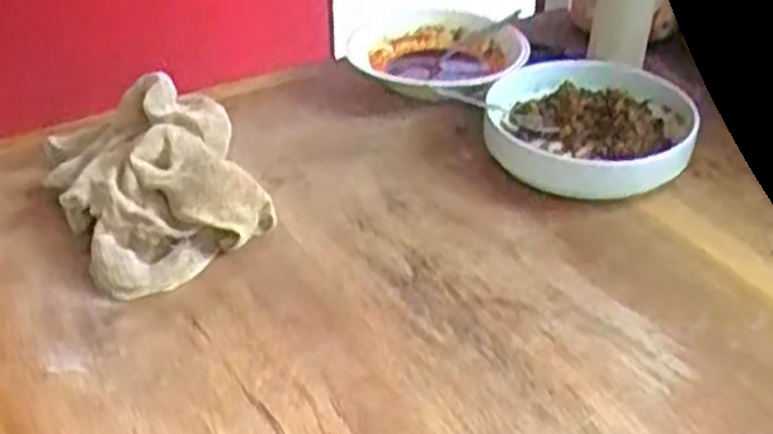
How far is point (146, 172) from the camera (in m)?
0.778
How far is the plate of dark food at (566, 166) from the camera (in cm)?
88.3
